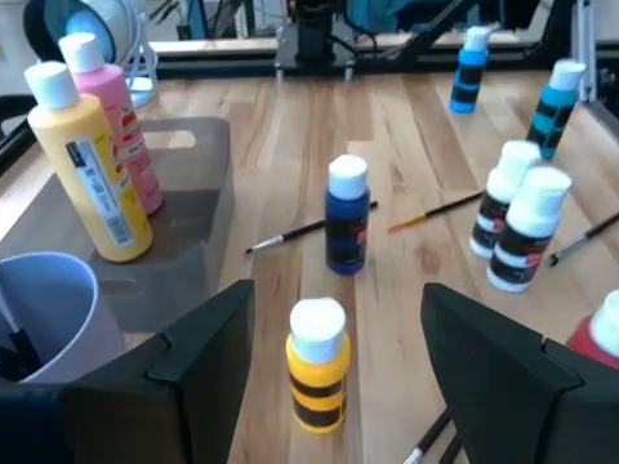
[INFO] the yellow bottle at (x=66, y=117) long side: 16 cm
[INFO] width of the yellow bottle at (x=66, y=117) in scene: 5 cm
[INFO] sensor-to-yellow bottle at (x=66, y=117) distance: 29 cm
